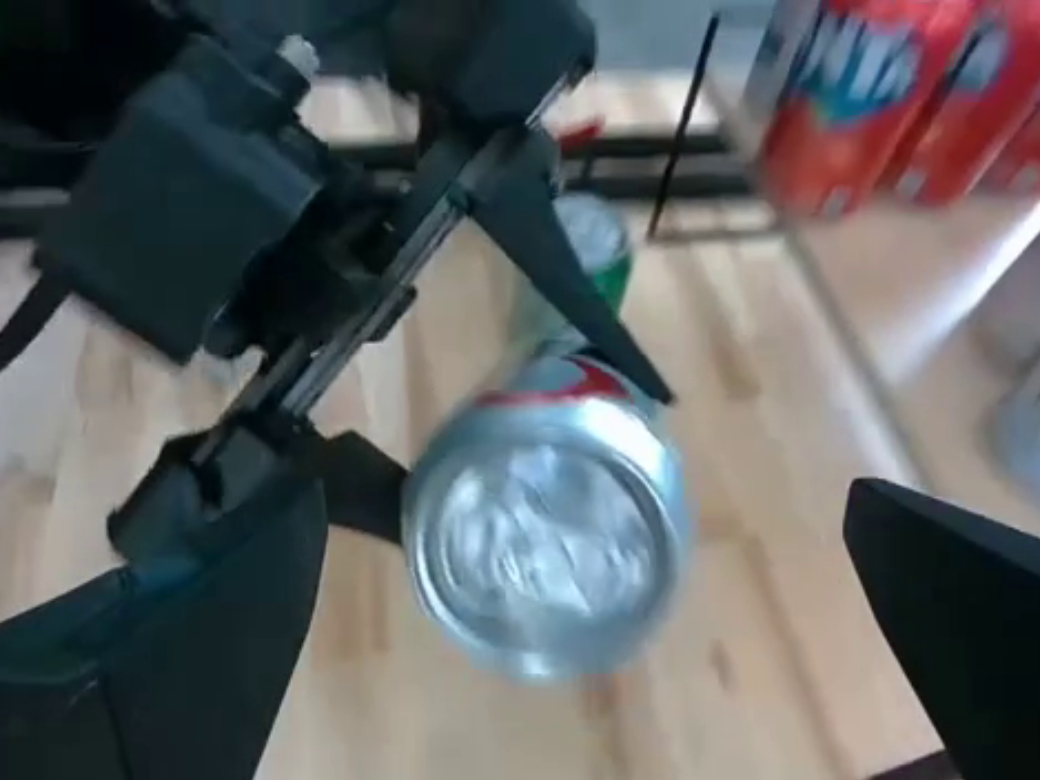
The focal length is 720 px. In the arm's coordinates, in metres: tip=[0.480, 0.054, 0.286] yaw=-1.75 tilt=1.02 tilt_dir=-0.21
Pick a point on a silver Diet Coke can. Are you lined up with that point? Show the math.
Silver Diet Coke can: pixel (548, 528)
Where the gripper would land, going straight down: (567, 658)
Offset right in the image ~ -0.006 m
Offset up in the image ~ 0.022 m
Image right, in the arm's axes = (cos(yaw), sin(yaw)) = (cos(-1.75), sin(-1.75)) = (-0.178, -0.984)
Image up, in the arm's axes = (-sin(yaw), cos(yaw)) = (0.984, -0.178)
Move = offset right * image right + offset up * image up = -0.006 * (-0.178, -0.984) + 0.022 * (0.984, -0.178) = (0.023, 0.002) m
Goal = tip + move = (0.480, 0.054) + (0.023, 0.002) = (0.503, 0.056) m
Distance to move = sqrt(0.023**2 + 0.002**2) = 0.023 m
Lined up (within 0.02 m)? 0.023 >= 0.02, so no
